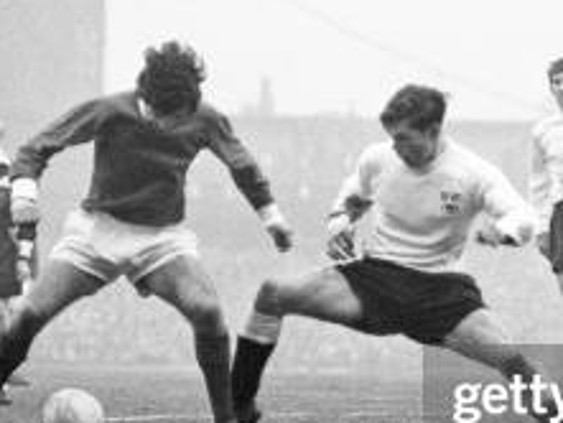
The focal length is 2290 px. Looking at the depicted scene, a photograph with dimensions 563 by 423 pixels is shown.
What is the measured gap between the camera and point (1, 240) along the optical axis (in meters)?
17.6

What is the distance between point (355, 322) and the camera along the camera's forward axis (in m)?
10.4

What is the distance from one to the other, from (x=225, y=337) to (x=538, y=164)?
12.9 feet

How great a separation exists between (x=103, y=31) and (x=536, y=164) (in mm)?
42954

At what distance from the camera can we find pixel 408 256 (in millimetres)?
10451

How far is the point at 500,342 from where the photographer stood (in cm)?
1034

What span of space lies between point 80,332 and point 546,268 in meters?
11.5

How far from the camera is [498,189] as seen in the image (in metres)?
10.4

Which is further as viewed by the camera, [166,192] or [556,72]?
[556,72]

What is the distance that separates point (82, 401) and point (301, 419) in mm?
5211

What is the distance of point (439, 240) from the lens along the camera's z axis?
34.3ft

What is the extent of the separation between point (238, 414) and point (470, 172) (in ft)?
5.10

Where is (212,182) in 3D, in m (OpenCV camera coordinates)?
(-1.58, -0.67, 52.64)

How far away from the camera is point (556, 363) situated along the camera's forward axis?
2359 cm

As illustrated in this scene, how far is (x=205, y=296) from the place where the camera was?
10277 millimetres

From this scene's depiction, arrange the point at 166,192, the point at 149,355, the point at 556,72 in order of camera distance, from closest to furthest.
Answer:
the point at 166,192
the point at 556,72
the point at 149,355

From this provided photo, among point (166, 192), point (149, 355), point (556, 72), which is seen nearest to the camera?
point (166, 192)

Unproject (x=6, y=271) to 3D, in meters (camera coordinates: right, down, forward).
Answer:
(-2.12, 0.46, 17.62)

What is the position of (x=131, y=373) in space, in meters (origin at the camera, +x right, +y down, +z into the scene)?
(-1.93, 2.08, 29.33)

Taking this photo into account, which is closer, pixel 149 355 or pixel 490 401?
pixel 490 401

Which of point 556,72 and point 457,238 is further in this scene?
point 556,72

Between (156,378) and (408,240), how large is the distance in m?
16.7

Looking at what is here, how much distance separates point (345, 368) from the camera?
35529mm
